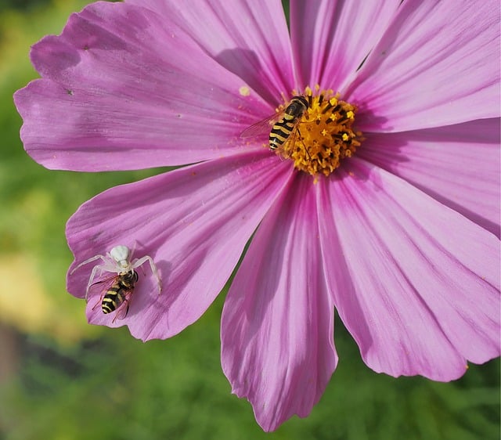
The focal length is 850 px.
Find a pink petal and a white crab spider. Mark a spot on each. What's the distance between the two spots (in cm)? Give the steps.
Pink petal: pixel (279, 313), depth ≈ 13.9 cm
White crab spider: pixel (118, 265), depth ≈ 13.4 cm
Gap across the image ≈ 2.7 cm
Depth gap = 13.9 − 13.4 = 0.5 cm
Total distance = √(gap across the image² + depth gap²) = √(2.7² + 0.5²) = 2.7 cm
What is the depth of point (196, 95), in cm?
14.1
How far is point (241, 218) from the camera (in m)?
0.142
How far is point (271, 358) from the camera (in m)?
0.138
